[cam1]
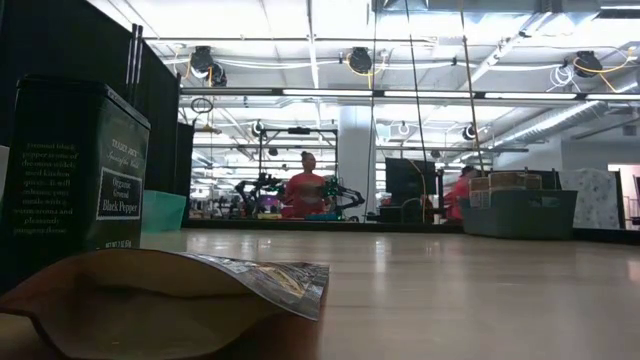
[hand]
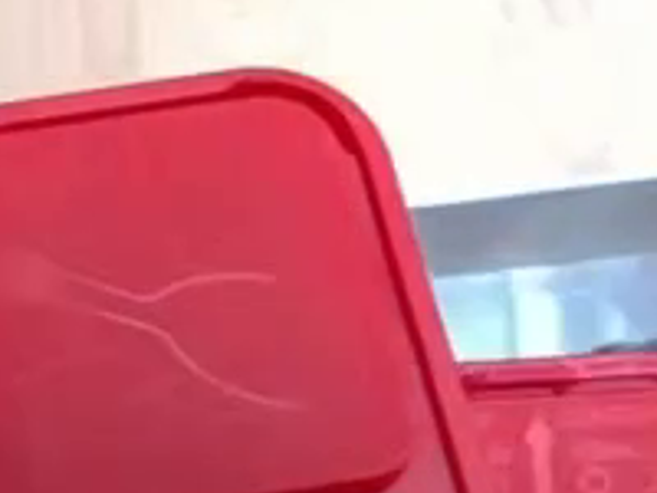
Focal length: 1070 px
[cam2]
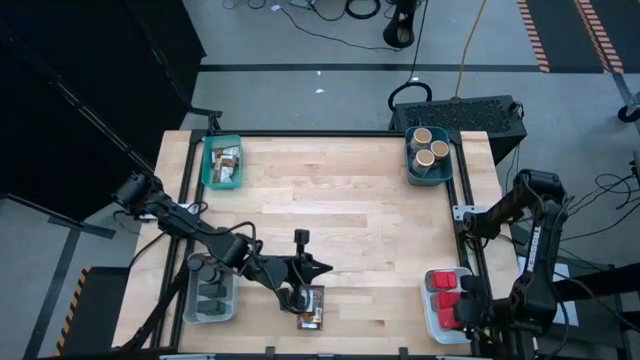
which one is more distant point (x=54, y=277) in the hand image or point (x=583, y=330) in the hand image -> point (x=583, y=330) in the hand image
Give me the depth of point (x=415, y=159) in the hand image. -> approx. 23.2 cm
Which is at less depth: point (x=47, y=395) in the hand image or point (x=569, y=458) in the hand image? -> point (x=47, y=395) in the hand image
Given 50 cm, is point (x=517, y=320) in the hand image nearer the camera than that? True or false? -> true
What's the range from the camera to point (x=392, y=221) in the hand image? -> approx. 8.7 cm
